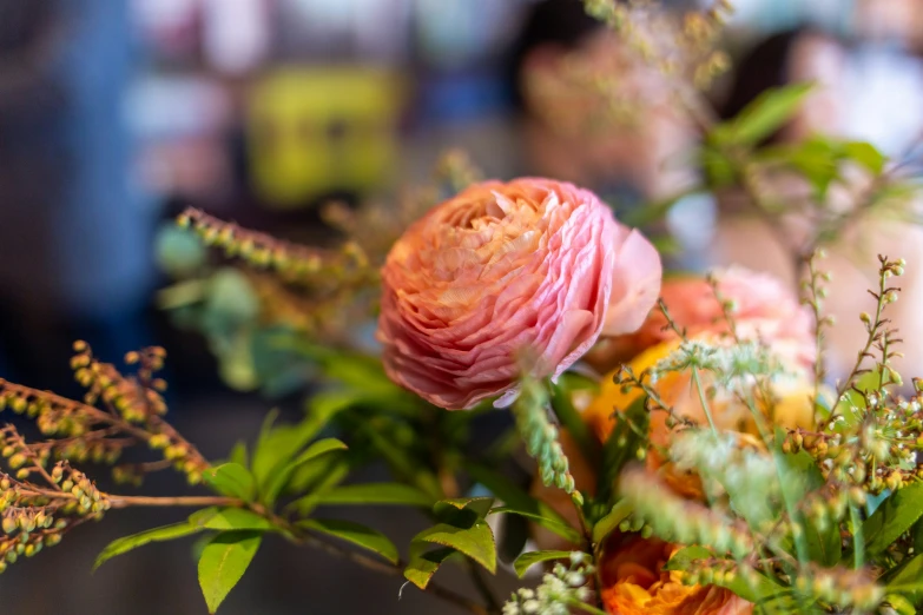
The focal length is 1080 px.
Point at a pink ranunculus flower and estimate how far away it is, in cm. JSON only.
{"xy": [509, 289], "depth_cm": 27.2}
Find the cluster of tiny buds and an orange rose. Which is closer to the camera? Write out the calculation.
Cluster of tiny buds: at (274, 250), depth ≈ 35.5 cm
Orange rose: at (691, 404), depth ≈ 28.8 cm
Comparison: 28.8 < 35.5
Closer: orange rose
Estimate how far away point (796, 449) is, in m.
0.271
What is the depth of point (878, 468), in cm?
26.2
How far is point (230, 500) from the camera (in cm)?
30.6
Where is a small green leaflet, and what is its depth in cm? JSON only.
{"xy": [376, 495], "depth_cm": 31.4}
